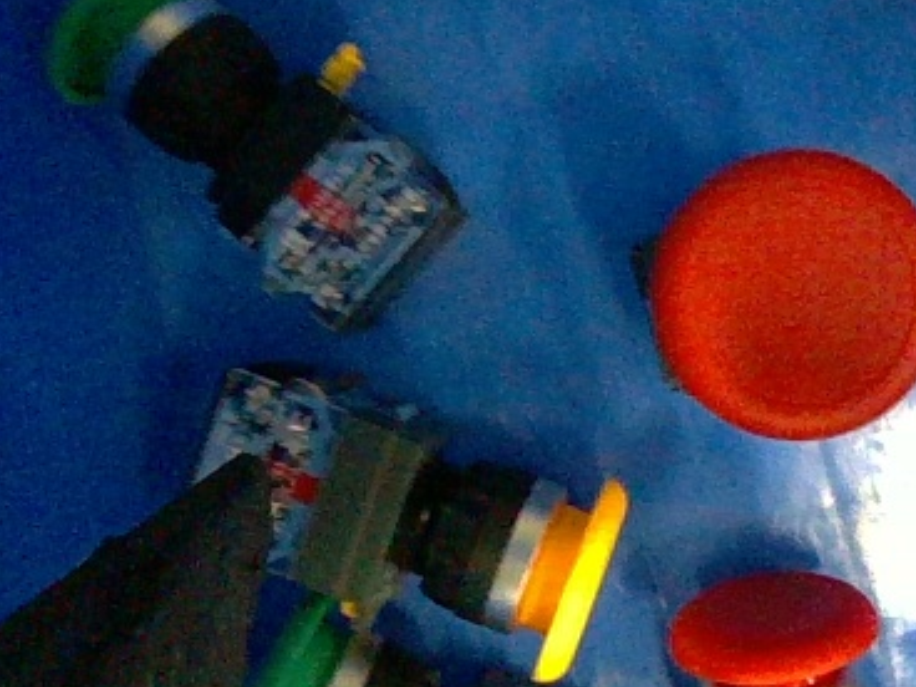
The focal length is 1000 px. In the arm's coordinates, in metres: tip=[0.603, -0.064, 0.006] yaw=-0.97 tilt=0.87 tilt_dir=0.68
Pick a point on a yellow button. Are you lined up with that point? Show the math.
Yellow button: at (573, 578)
Where the gripper would land if lowered straight down: (655, 561)
Offset right in the picture ≈ -0.014 m
Offset up in the picture ≈ -0.005 m
Picture right, in the arm's axes = (cos(yaw), sin(yaw)) = (cos(-0.97), sin(-0.97)) = (0.565, -0.825)
Picture up, in the arm's axes = (-sin(yaw), cos(yaw)) = (0.825, 0.565)
Move = offset right * picture right + offset up * picture up = -0.014 * (0.565, -0.825) + (-0.005) * (0.825, 0.565) = (-0.012, 0.009) m
Goal = tip + move = (0.603, -0.064) + (-0.012, 0.009) = (0.591, -0.055) m
Length of the move = sqrt((-0.012)^2 + 0.009^2) = 0.015 m
Lined up (within 0.02 m)? 0.015 < 0.02, so yes
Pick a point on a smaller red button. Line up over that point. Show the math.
Smaller red button: at (775, 630)
Where the gripper would land if lowered straight down: (655, 561)
Offset right in the picture ≈ 0.020 m
Offset up in the picture ≈ -0.013 m
Picture right, in the arm's axes = (cos(yaw), sin(yaw)) = (cos(-0.97), sin(-0.97)) = (0.565, -0.825)
Picture up, in the arm's axes = (-sin(yaw), cos(yaw)) = (0.825, 0.565)
Move = offset right * picture right + offset up * picture up = 0.020 * (0.565, -0.825) + (-0.013) * (0.825, 0.565) = (0.001, -0.024) m
Goal = tip + move = (0.603, -0.064) + (0.001, -0.024) = (0.604, -0.088) m
Length of the move = sqrt(0.001^2 + (-0.024)^2) = 0.024 m
Already lined up (within 0.02 m)? 0.024 >= 0.02, so no
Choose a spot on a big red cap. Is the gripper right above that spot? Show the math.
Big red cap: at (800, 294)
Where the gripper would land if lowered straight down: (655, 561)
Offset right in the picture ≈ 0.017 m
Offset up in the picture ≈ 0.027 m
Picture right, in the arm's axes = (cos(yaw), sin(yaw)) = (cos(-0.97), sin(-0.97)) = (0.565, -0.825)
Picture up, in the arm's axes = (-sin(yaw), cos(yaw)) = (0.825, 0.565)
Move = offset right * picture right + offset up * picture up = 0.017 * (0.565, -0.825) + 0.027 * (0.825, 0.565) = (0.032, 0.001) m
Goal = tip + move = (0.603, -0.064) + (0.032, 0.001) = (0.635, -0.063) m
Length of the move = sqrt(0.032^2 + 0.001^2) = 0.032 m
Lined up (within 0.02 m)? 0.032 >= 0.02, so no
